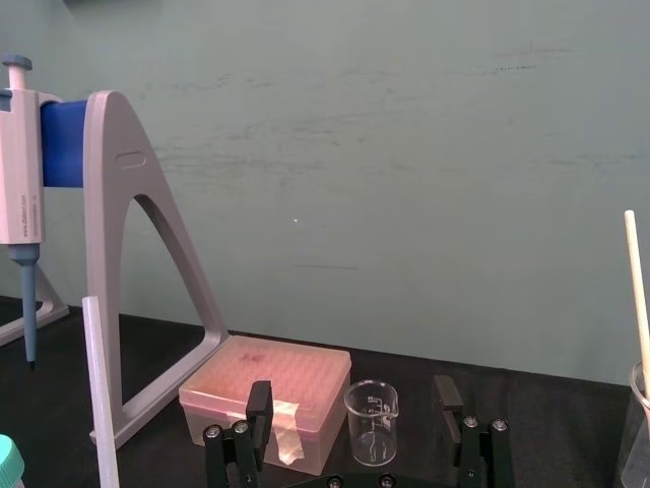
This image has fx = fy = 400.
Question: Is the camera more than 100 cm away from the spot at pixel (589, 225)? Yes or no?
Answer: No.

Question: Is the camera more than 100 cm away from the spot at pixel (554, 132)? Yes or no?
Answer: No.

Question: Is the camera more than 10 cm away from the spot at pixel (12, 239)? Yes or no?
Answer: Yes.

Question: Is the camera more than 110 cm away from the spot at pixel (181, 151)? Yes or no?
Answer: No.

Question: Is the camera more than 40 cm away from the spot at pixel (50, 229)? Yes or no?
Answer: Yes.

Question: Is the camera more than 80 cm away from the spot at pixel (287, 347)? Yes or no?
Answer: No.

